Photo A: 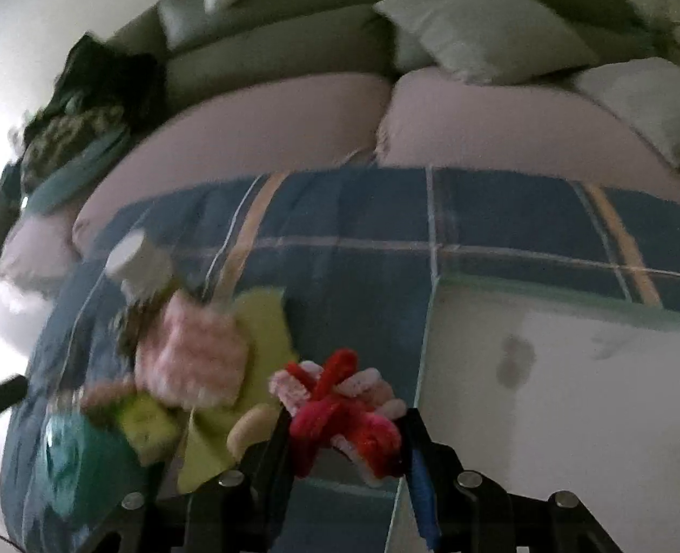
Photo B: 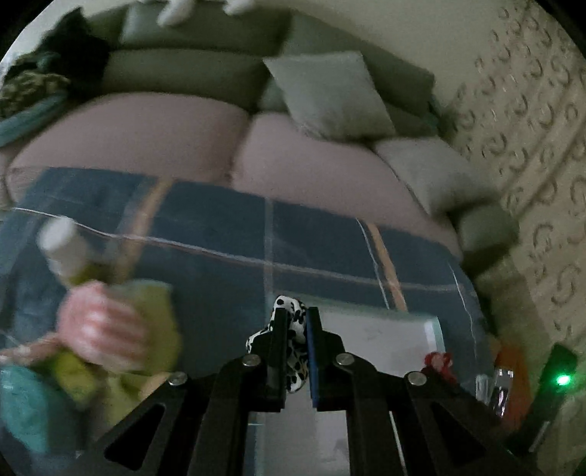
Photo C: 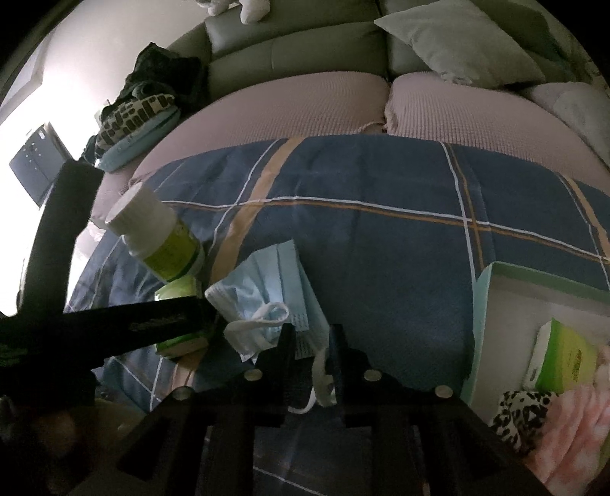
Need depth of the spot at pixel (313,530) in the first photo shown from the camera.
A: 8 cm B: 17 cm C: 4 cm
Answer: B
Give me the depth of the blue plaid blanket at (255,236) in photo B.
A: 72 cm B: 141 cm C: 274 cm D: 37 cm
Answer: D
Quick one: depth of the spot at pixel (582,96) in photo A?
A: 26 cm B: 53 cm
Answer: B
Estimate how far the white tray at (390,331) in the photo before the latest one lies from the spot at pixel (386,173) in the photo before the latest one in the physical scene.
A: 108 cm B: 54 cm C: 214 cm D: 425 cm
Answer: B
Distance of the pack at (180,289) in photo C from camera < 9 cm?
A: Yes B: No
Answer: B
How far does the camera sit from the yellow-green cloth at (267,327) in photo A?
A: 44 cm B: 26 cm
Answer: B
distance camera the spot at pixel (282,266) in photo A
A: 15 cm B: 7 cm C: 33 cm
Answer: C
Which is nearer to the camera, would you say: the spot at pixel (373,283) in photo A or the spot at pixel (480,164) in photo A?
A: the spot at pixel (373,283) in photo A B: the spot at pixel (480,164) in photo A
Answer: A
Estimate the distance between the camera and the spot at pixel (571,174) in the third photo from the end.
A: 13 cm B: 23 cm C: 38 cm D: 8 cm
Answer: C
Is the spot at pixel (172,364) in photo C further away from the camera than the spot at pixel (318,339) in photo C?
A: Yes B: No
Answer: A
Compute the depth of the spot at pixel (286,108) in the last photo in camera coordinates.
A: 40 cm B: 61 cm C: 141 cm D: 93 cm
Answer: A
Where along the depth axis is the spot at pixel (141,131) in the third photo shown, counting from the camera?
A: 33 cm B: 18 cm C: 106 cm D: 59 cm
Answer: D
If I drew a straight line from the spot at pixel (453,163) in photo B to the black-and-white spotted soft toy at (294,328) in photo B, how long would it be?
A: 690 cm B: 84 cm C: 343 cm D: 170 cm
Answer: B
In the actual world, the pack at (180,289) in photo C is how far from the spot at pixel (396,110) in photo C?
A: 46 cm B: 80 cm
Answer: A
